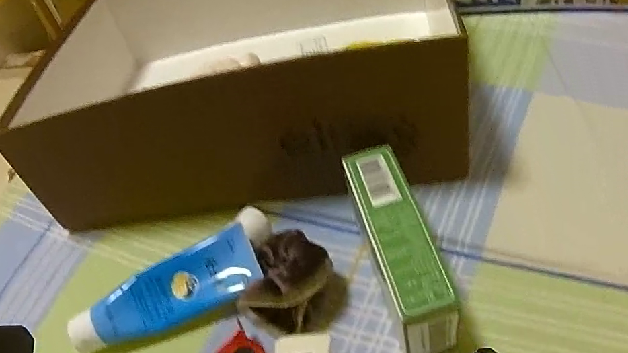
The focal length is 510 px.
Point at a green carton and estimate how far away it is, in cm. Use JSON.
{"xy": [419, 286], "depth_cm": 24.3}
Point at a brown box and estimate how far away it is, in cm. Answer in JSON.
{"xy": [117, 131], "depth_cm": 29.8}
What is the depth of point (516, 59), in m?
0.427
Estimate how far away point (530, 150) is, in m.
0.359
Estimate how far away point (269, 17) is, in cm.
49.0
